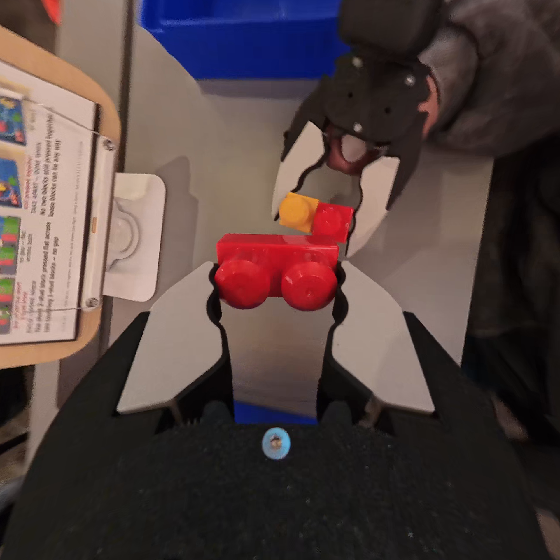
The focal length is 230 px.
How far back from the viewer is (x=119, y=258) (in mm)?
428

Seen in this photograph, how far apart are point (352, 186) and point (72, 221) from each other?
0.361 meters

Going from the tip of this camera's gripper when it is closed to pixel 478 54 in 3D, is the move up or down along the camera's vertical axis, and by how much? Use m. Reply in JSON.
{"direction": "up", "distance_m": 0.185}

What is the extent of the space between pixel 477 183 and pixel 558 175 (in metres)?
0.110

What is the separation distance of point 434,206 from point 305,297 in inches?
12.10

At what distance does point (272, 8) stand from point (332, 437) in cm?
54.2

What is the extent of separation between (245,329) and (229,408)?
117 millimetres

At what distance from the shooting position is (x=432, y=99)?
0.211m

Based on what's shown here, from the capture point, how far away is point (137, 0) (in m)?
0.413

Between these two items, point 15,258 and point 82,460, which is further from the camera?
point 15,258

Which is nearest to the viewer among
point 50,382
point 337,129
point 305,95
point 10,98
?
point 337,129

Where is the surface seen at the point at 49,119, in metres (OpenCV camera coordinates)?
(-0.247, -0.173, 0.252)

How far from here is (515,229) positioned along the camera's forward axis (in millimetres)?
350

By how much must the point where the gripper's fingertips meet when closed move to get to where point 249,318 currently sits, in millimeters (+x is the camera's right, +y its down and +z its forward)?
(-48, 72, 240)

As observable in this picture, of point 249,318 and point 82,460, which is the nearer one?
point 82,460

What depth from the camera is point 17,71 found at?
234 mm

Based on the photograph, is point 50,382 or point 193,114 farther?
point 50,382

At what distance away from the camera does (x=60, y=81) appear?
0.840 feet

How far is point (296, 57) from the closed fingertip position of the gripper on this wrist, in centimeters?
33.0

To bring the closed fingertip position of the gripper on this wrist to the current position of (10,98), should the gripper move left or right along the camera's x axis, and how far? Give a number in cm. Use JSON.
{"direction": "left", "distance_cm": 26.6}

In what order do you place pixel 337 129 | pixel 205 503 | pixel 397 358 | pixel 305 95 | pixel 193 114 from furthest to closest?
pixel 193 114 → pixel 305 95 → pixel 337 129 → pixel 397 358 → pixel 205 503

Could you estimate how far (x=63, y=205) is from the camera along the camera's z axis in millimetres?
268

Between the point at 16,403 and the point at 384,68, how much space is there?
85.00 inches

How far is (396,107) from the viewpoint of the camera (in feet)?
0.578

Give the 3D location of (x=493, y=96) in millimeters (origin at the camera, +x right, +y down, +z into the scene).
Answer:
(202, -174, 223)

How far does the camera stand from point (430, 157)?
0.316 m

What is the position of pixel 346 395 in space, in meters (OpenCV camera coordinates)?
(0.020, 0.034, 0.069)
